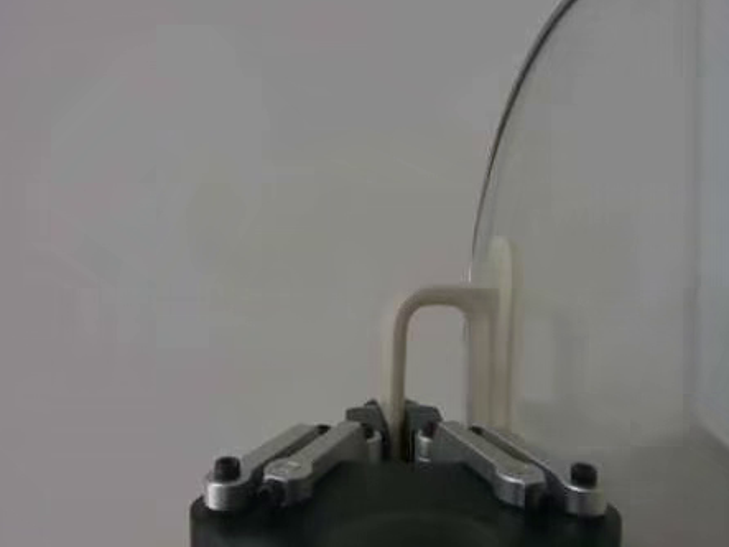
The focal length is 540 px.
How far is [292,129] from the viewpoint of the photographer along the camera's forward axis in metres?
0.56

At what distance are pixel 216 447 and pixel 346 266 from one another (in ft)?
0.85

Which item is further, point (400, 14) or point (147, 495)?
point (147, 495)

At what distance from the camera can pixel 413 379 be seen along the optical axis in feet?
1.94

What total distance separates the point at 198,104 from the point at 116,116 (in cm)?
8.8

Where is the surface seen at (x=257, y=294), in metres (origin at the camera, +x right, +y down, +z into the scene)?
(-0.116, 0.022, 0.592)

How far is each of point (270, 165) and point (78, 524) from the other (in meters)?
0.49

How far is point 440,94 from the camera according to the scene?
54.6 centimetres

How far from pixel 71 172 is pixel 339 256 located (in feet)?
0.99

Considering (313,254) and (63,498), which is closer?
(313,254)

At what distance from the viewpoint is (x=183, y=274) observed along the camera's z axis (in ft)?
1.96

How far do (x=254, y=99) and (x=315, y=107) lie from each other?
64 mm

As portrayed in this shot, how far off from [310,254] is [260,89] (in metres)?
0.18

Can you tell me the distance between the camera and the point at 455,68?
0.54 metres

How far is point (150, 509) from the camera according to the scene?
64.1cm

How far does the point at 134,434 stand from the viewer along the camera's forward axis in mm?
629

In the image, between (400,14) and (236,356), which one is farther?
(236,356)

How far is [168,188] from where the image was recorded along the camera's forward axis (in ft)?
1.91

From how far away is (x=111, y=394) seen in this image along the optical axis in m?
0.62

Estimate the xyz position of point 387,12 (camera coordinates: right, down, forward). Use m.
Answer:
(0.023, -0.259, 0.538)

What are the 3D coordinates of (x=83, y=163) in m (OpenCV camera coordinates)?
(-0.302, -0.117, 0.580)
